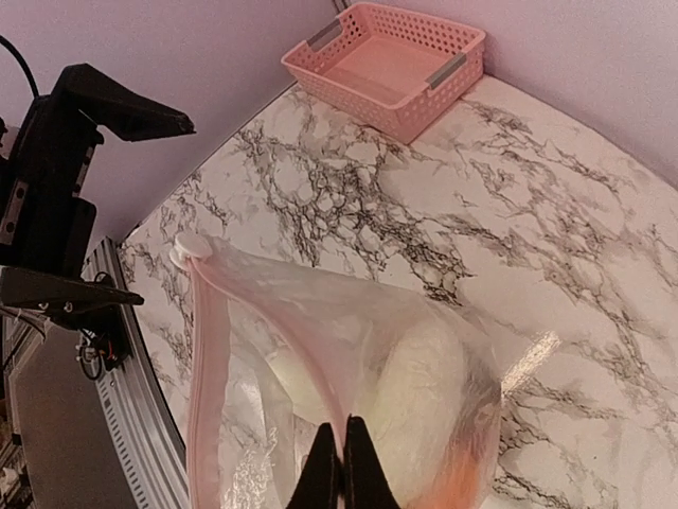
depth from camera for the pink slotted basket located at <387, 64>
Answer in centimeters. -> ~59.3cm
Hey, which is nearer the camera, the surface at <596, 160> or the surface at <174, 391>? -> the surface at <596, 160>
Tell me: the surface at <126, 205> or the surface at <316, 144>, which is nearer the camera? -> the surface at <316, 144>
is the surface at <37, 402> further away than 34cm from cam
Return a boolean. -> true
